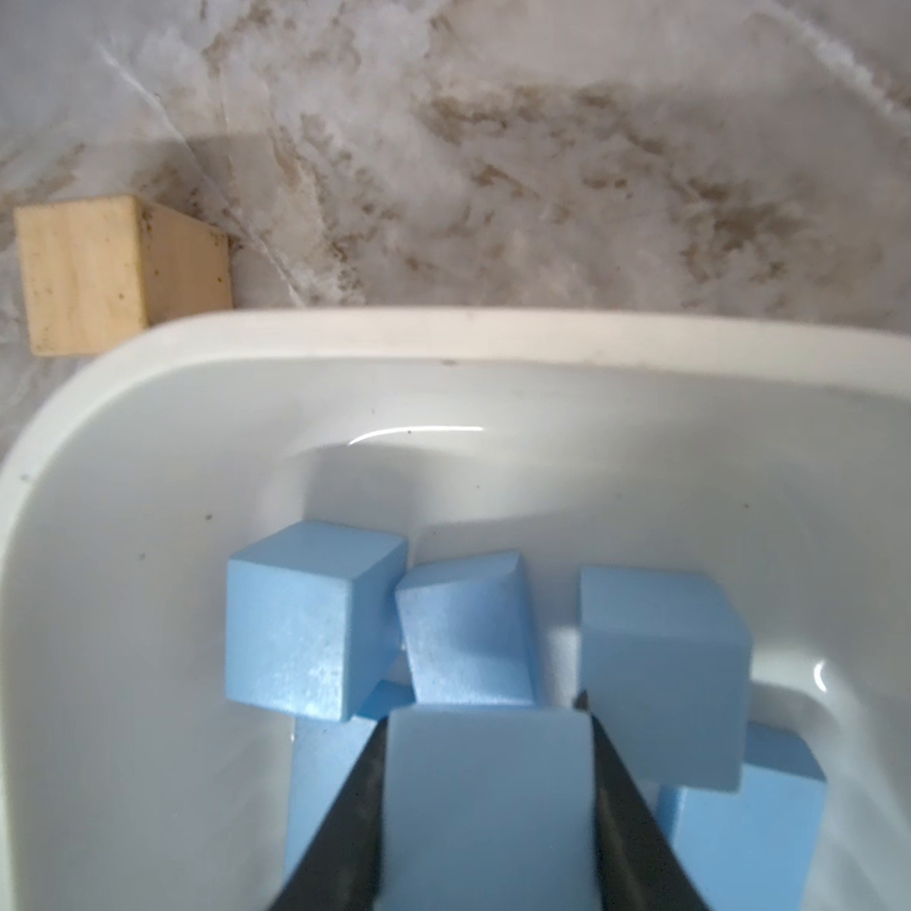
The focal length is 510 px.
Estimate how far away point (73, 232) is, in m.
0.105
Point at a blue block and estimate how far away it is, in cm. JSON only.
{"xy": [489, 804], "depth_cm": 7.1}
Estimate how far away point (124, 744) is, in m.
0.097
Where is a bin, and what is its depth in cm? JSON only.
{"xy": [479, 332], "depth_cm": 5.8}
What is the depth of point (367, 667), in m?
0.111
